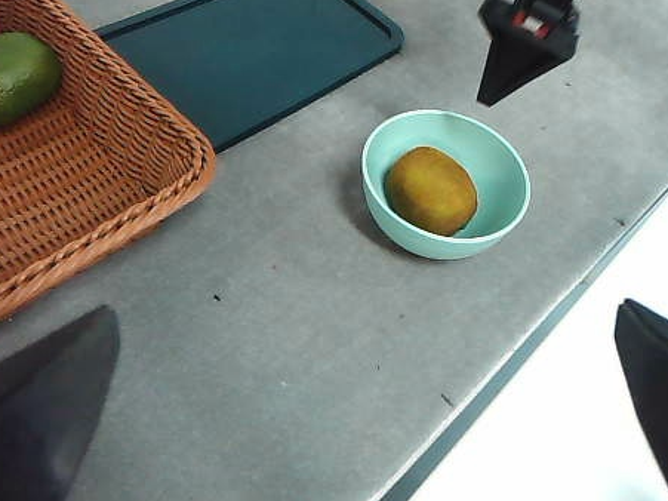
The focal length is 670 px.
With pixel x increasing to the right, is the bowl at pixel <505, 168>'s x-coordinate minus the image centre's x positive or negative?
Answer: Positive
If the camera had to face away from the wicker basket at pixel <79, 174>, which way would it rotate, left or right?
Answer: Right
